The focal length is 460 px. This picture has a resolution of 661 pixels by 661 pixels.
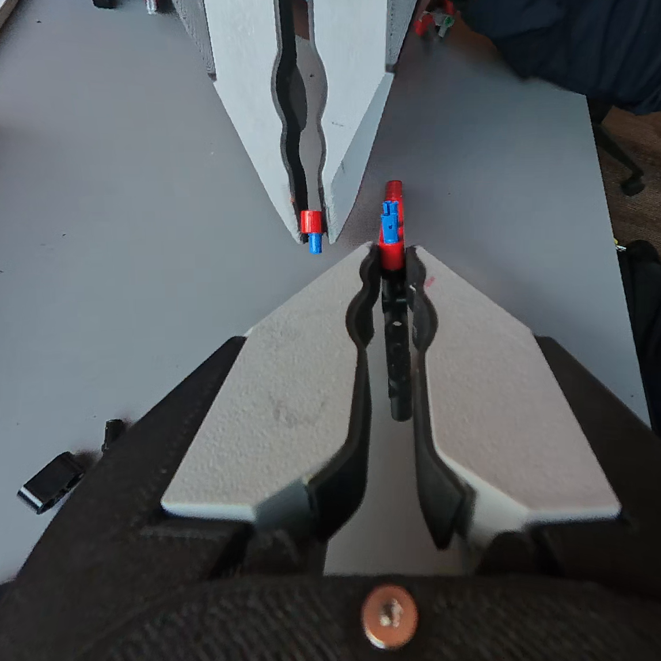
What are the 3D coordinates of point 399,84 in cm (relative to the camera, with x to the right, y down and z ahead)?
(4.4, -15.0, 26.6)

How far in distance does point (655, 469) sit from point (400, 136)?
0.730 ft

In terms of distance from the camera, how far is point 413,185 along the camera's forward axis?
231 mm

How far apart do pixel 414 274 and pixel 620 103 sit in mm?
317

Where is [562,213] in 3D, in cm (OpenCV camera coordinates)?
(13.2, -6.7, 24.0)

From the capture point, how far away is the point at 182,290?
186 mm

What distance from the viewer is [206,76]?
9.47 inches

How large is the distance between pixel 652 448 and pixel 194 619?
0.219ft

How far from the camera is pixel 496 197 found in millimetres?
237

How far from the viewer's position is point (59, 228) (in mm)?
189

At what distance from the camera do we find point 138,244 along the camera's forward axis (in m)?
0.192

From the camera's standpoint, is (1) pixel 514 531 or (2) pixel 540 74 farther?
(2) pixel 540 74

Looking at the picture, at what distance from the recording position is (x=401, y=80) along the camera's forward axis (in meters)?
0.268

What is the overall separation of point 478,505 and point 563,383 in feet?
0.096

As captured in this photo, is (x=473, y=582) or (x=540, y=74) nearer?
(x=473, y=582)

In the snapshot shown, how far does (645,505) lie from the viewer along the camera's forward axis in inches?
2.41
